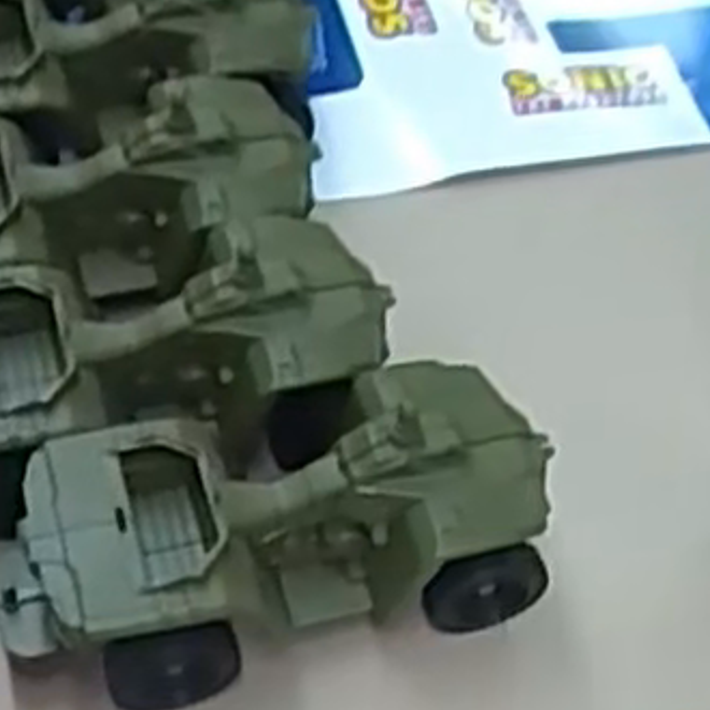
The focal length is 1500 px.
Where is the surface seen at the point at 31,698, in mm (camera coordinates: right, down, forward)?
(-112, 119, 522)

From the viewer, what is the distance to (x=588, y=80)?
72.1 centimetres

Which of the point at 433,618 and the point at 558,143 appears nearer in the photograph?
the point at 433,618

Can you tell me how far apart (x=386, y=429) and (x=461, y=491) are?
35 mm

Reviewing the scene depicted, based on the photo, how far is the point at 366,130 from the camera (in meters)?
0.704

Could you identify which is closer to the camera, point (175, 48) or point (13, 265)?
point (13, 265)

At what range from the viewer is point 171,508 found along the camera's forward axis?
528mm

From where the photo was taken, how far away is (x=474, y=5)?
2.474ft

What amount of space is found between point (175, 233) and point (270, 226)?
48 millimetres

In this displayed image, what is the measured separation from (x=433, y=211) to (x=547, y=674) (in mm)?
227

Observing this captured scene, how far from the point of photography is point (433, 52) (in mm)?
733

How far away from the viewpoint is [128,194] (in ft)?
1.949

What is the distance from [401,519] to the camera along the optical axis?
503mm

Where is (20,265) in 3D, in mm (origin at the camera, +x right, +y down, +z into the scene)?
(-123, -33, 553)

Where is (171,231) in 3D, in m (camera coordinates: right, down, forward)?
(-0.073, -0.049, 0.601)

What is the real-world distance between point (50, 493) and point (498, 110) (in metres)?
0.319

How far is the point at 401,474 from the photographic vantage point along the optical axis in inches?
19.84

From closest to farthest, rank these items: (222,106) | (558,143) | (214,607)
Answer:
1. (214,607)
2. (222,106)
3. (558,143)

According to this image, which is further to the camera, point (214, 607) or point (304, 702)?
point (304, 702)

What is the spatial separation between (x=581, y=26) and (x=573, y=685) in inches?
14.00

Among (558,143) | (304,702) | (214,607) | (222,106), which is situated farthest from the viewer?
(558,143)

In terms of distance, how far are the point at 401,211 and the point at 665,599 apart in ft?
0.684

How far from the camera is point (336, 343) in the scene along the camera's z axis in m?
0.545
